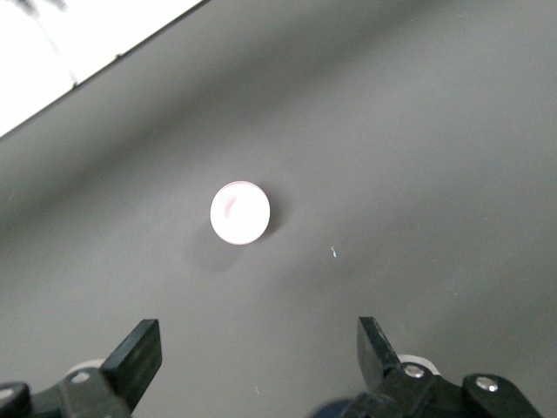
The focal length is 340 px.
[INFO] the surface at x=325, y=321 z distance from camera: 52.4 cm
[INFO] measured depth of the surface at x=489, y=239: 54.9 cm
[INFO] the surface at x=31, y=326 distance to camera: 48.6 cm
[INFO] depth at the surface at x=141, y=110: 50.5 cm
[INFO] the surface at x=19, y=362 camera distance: 48.3 cm
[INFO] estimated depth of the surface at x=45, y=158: 49.2 cm
